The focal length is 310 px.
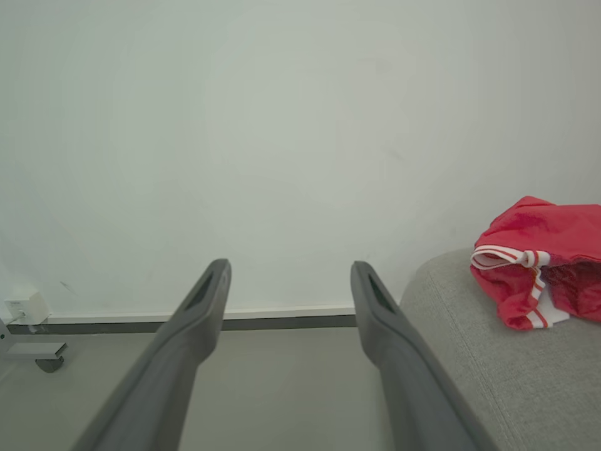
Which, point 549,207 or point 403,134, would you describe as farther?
point 403,134

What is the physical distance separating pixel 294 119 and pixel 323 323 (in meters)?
0.501

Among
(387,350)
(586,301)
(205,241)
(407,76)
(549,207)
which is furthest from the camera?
(205,241)

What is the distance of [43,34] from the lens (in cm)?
58.4

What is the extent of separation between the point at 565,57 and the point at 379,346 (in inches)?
27.21

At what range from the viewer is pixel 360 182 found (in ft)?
2.101

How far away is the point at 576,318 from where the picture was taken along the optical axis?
26.7 centimetres

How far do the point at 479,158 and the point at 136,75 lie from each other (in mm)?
682

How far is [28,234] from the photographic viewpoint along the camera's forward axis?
76.8 cm

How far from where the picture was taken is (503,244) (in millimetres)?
297

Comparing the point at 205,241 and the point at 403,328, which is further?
the point at 205,241

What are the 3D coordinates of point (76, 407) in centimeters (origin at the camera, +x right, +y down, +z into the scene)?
(-51.9, 41.9, 64.6)

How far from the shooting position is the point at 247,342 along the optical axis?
0.780 m

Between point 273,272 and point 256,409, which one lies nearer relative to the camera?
point 256,409

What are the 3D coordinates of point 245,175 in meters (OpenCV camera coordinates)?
(-0.117, -0.105, 0.658)

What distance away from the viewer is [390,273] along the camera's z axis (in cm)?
71.6

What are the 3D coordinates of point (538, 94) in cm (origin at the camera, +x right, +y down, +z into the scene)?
(42.0, -23.2, 54.7)

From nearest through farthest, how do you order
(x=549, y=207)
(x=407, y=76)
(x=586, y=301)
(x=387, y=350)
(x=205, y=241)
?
1. (x=387, y=350)
2. (x=586, y=301)
3. (x=549, y=207)
4. (x=407, y=76)
5. (x=205, y=241)

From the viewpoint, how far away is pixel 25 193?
72.3 centimetres

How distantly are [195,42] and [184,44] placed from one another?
0.022 m

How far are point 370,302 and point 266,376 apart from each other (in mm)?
680

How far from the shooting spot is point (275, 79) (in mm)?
583

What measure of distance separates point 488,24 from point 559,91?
0.175 metres
